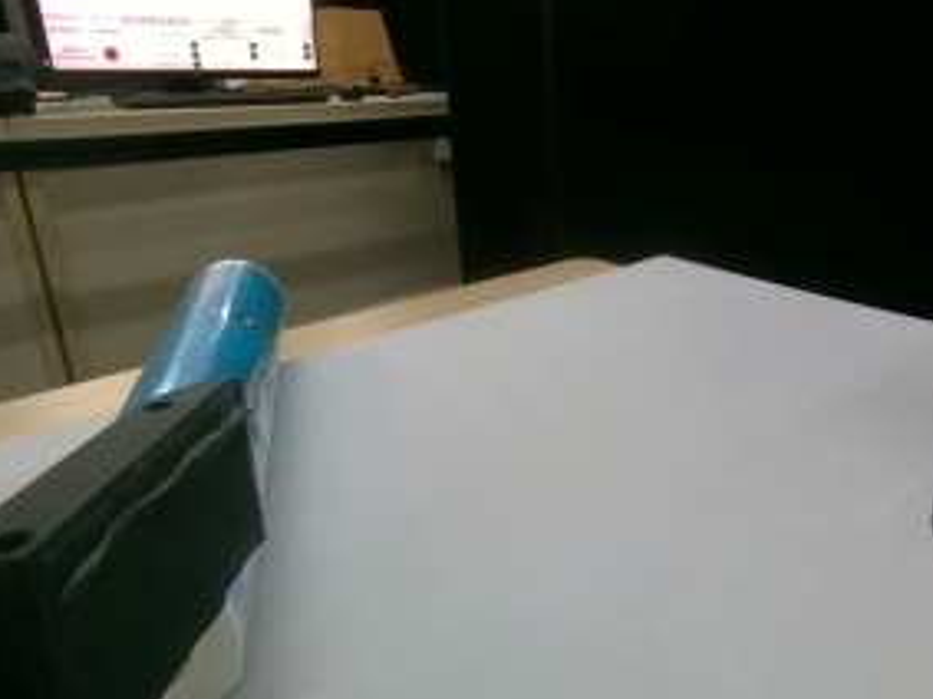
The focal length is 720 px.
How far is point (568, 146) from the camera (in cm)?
123.3
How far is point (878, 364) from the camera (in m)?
0.462
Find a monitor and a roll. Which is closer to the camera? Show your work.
Monitor: pixel (173, 14), depth ≈ 129.5 cm
Roll: pixel (219, 344), depth ≈ 32.9 cm
Compare the depths: 32.9 < 129.5
Closer: roll
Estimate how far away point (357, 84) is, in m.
1.666
